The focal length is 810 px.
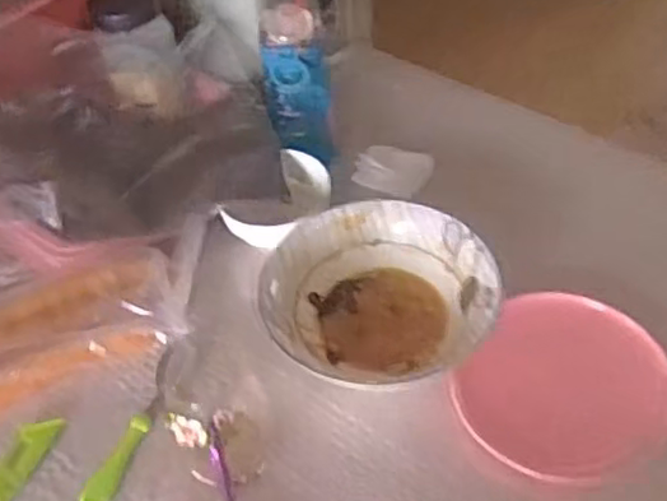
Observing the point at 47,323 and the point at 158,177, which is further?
the point at 158,177

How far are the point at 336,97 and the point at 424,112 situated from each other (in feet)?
0.372

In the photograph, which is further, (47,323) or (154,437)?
(47,323)

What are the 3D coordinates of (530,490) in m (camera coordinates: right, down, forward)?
(0.153, 0.185, 0.630)

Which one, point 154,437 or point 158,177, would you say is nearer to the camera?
point 154,437

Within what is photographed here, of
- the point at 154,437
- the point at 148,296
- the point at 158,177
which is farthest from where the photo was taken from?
the point at 158,177

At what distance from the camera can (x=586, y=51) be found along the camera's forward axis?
6.760ft

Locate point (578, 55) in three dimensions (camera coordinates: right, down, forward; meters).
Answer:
(0.642, -0.511, 2.081)

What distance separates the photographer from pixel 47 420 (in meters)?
0.704

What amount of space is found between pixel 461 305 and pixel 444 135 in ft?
1.084

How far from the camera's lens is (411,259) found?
31.10 inches

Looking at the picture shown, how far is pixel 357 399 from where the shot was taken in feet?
2.250

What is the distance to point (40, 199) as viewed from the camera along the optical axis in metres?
0.809

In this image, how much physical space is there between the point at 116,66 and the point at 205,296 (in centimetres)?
26.3

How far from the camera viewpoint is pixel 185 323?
30.11 inches

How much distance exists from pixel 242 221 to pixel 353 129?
25.5 cm

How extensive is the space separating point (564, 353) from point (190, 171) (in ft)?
1.433

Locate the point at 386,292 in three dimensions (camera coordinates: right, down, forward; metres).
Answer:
(0.051, 0.040, 0.774)

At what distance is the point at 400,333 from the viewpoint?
0.720 metres

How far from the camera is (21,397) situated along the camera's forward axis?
725 mm

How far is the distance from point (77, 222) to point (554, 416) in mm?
486

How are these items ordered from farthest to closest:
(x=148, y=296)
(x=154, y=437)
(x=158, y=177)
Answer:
(x=158, y=177) > (x=148, y=296) > (x=154, y=437)

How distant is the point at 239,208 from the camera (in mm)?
817
